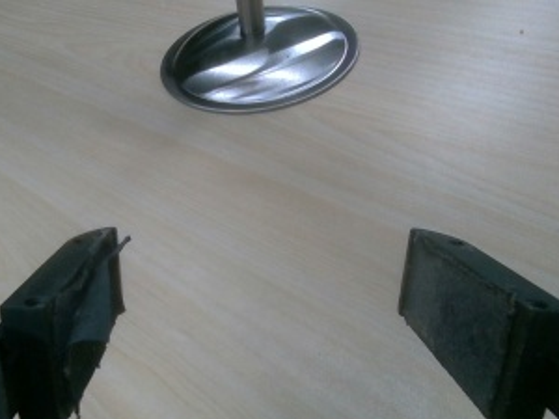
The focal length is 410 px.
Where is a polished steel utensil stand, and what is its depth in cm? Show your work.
Location: (258, 58)
Endpoints: (164, 56), (356, 56)
Size in pixels = 356 - 164 = 192 px
True size ≈ 14.3 cm
Distance from the camera = focal length * true size / size in pixels = 410 * 14.3 / 192 = 30.5 cm
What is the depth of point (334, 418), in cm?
14.7
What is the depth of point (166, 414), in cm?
15.8
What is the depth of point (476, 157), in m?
0.209
